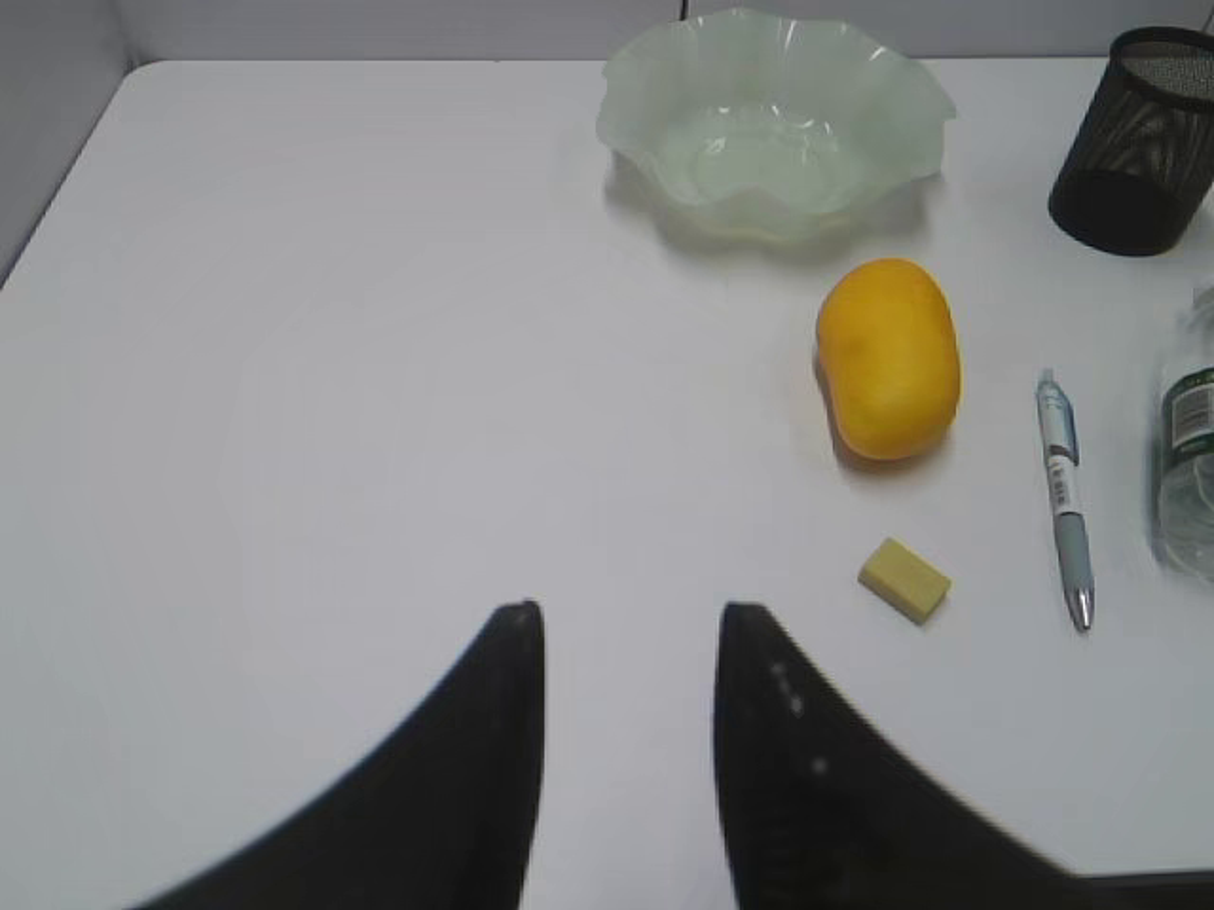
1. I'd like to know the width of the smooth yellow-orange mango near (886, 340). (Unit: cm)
about 5.9 cm
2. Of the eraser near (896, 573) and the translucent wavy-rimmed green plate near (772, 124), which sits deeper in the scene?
the translucent wavy-rimmed green plate
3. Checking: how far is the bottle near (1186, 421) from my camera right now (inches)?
about 16.3 in
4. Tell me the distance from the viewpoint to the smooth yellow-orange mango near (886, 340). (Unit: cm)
about 42.9 cm
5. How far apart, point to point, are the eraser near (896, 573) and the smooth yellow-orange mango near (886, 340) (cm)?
about 10.8 cm
